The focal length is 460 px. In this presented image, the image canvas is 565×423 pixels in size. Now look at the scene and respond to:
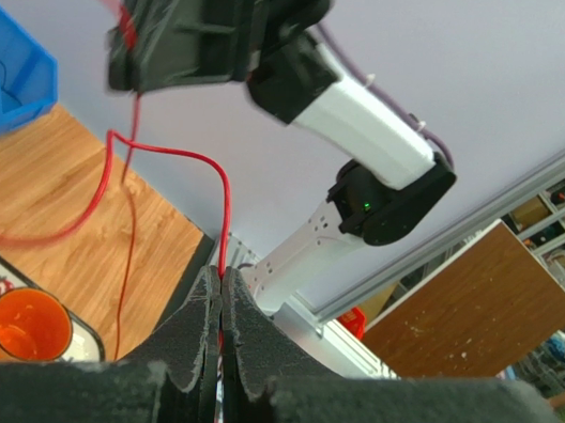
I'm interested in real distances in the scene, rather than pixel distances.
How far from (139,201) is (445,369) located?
92.13 inches

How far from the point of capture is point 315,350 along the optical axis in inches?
39.10

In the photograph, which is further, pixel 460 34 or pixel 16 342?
pixel 460 34

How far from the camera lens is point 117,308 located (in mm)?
660

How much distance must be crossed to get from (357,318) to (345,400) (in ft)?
8.569

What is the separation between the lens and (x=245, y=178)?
93.4 cm

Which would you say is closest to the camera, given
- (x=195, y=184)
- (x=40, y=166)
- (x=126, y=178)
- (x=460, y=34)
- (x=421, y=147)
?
(x=421, y=147)

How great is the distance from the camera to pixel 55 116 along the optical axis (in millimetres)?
810

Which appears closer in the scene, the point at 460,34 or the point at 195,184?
the point at 460,34

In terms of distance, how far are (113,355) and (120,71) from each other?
21.08 inches

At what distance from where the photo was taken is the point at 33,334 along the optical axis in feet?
1.677

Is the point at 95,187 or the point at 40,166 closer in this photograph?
the point at 40,166

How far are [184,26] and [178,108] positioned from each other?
701 millimetres

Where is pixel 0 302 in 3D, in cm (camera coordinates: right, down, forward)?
(-29.2, 9.5, 44.2)

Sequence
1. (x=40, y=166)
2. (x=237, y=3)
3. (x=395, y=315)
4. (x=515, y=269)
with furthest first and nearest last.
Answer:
(x=395, y=315) → (x=515, y=269) → (x=40, y=166) → (x=237, y=3)

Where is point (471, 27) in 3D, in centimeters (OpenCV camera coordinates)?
(29.1, -28.9, 76.7)

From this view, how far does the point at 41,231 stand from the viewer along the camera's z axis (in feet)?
2.089

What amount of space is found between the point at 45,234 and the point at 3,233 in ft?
0.203

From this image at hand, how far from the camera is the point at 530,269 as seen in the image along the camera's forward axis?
7.915 feet

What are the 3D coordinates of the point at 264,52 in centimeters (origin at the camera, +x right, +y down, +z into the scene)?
(-1.3, -10.9, 31.8)

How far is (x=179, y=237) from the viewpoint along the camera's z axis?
0.873 m

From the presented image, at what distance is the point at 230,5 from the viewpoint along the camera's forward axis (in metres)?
0.220

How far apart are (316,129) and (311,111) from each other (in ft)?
0.079
